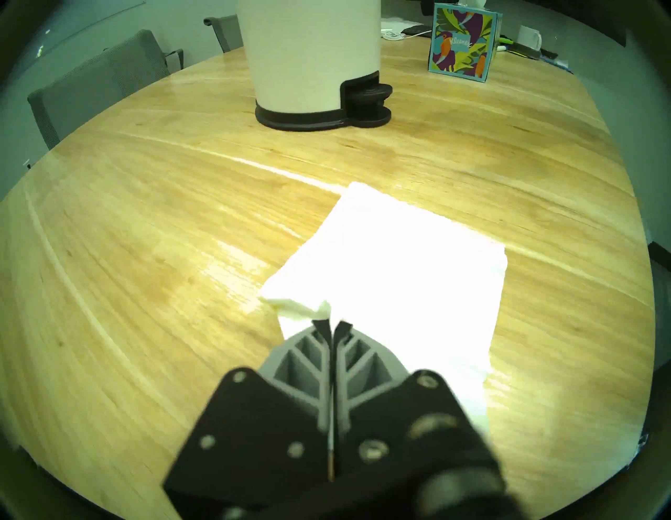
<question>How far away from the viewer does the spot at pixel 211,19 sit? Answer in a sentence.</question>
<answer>The spot at pixel 211,19 sits 0.759 metres from the camera.</answer>
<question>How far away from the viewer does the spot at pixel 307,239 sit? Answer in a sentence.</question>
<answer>The spot at pixel 307,239 sits 0.187 metres from the camera.</answer>
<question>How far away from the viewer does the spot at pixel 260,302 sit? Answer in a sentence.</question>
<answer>The spot at pixel 260,302 sits 0.157 metres from the camera.</answer>
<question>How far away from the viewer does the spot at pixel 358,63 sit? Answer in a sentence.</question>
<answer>The spot at pixel 358,63 sits 0.259 metres from the camera.</answer>
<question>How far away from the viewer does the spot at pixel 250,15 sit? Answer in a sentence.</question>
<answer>The spot at pixel 250,15 sits 0.219 metres from the camera.</answer>
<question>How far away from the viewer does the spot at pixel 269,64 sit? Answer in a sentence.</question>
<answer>The spot at pixel 269,64 sits 0.255 metres from the camera.</answer>
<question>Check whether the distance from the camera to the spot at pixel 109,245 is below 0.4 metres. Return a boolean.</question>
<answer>True</answer>
